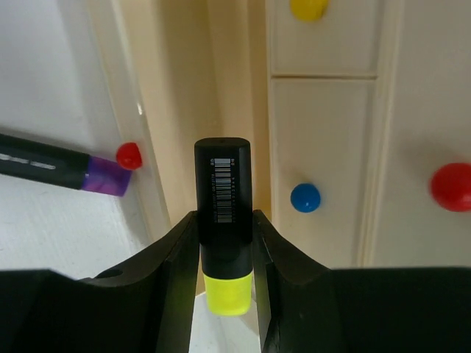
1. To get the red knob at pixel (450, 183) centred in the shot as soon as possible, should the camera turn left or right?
right
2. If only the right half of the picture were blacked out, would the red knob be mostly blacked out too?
yes
